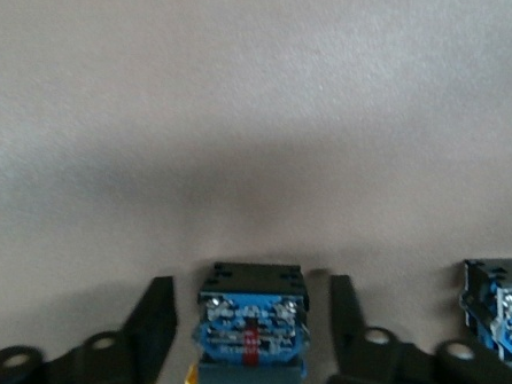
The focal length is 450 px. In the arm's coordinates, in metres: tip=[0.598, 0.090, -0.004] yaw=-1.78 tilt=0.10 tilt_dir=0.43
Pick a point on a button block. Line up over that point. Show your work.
Button block: at (251, 327)
Spot straight below the gripper: (251, 296)
Gap right in the picture ~ 0.004 m
Gap up in the picture ~ 0.002 m
Picture right, in the arm's axes = (cos(yaw), sin(yaw)) = (cos(-1.78), sin(-1.78)) = (-0.208, -0.978)
Picture up, in the arm's axes = (-sin(yaw), cos(yaw)) = (0.978, -0.208)
Move = gap right * picture right + gap up * picture up = 0.004 * (-0.208, -0.978) + 0.002 * (0.978, -0.208) = (0.001, -0.004) m
Goal = tip + move = (0.598, 0.090) + (0.001, -0.004) = (0.599, 0.086) m
Distance to move = sqrt(0.001**2 + (-0.004)**2) = 0.004 m
Lined up before moving (within 0.02 m)? 0.004 < 0.02, so yes
